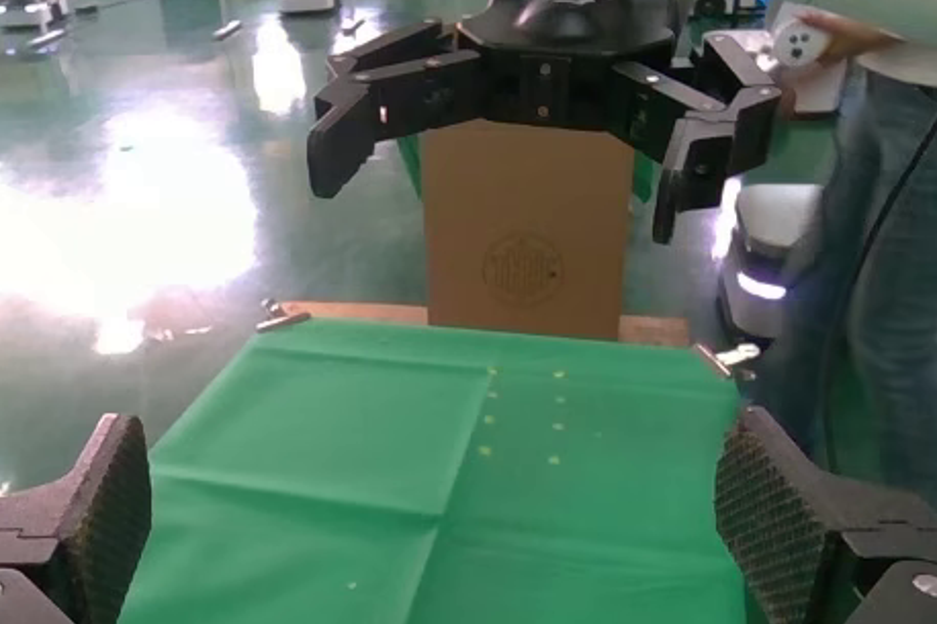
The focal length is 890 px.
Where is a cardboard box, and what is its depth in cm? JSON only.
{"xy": [526, 187], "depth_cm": 177.1}
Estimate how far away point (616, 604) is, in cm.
76.6
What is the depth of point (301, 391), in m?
1.03
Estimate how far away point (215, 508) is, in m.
0.86
